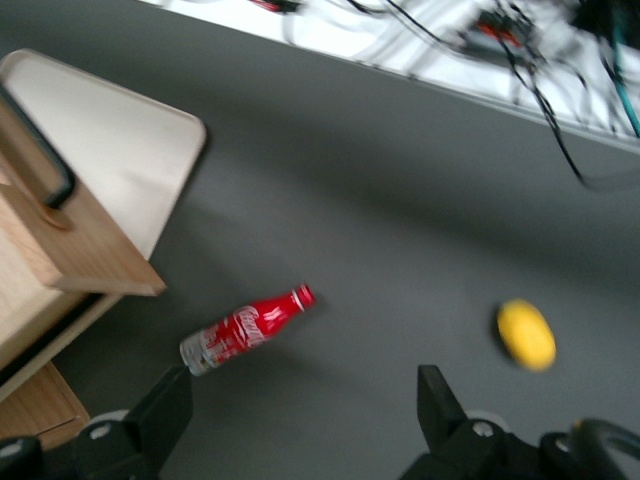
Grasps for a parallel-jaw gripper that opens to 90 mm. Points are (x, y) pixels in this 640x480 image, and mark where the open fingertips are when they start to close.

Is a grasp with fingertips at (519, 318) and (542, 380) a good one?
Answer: No

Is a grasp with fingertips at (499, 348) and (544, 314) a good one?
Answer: Yes

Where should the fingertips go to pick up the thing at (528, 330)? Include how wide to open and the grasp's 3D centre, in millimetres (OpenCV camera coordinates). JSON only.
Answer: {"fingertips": [[489, 343], [554, 322]], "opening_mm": 88, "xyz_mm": [257, 121, 498]}

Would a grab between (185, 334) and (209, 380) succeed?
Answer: No

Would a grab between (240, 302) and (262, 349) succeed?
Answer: Yes

